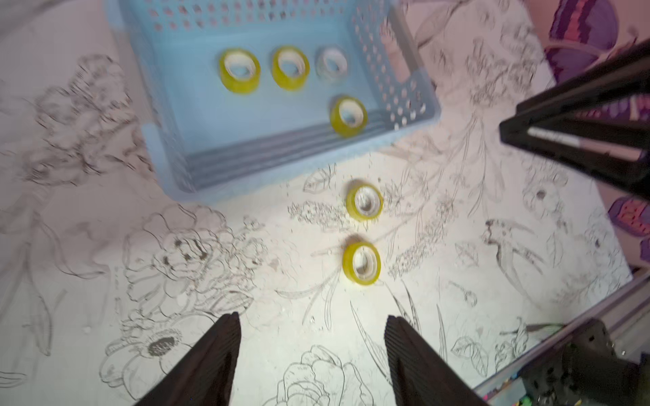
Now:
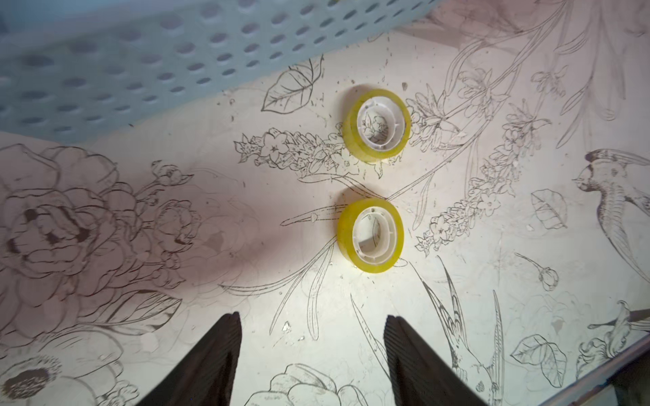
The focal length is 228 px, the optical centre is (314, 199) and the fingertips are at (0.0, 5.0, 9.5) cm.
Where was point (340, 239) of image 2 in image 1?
[345, 266]
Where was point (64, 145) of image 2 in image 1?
[200, 205]
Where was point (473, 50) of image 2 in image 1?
[415, 162]
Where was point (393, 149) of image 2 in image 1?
[374, 214]
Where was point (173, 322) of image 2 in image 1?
[247, 312]
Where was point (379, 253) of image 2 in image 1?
[367, 276]
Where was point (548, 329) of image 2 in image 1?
[473, 333]
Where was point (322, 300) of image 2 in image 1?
[333, 304]
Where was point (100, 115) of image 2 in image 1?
[223, 189]
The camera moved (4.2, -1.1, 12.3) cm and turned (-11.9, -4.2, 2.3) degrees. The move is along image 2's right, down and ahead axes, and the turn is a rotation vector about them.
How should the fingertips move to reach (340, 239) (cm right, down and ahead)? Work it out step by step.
In image 1: (345, 266)
Lens distortion: small, but non-square pixels can throw off triangulation
Depth ≈ 16.3 cm
Right of the camera ≈ 1.9 cm
Down from the camera ≈ 2.7 cm
From the fingertips = (right, down, depth) − fingertips = (1.9, 2.7, 16.3) − (0.0, 5.0, 9.5) = (1.9, -2.3, 6.8) cm
Is that point where the fingertips would close? no
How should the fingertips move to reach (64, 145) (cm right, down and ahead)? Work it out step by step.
In image 1: (200, 205)
Lens distortion: small
Without the rotation = (200, 205) rotated by (11.9, 4.2, -2.3) degrees = (218, 162)
Parallax in x = 218 − 64 = 154 px
Pixels from centre = 218 − 314 = -96 px
Depth = (focal length × move right − pixels from centre × move ahead) ÷ parallax = (228 × 4.2 − (-96) × 12.3) ÷ 154 = (957.6 − (-1180.8)) ÷ 154 = 2138.4 ÷ 154 = 13.9 cm
Right of the camera ≈ -15.3 cm
Down from the camera ≈ -3.1 cm
From the fingertips = (right, down, depth) − fingertips = (-15.3, -3.1, 13.9) − (0.0, 5.0, 9.5) = (-15.3, -8.1, 4.4) cm
Is that point where the fingertips would close? no
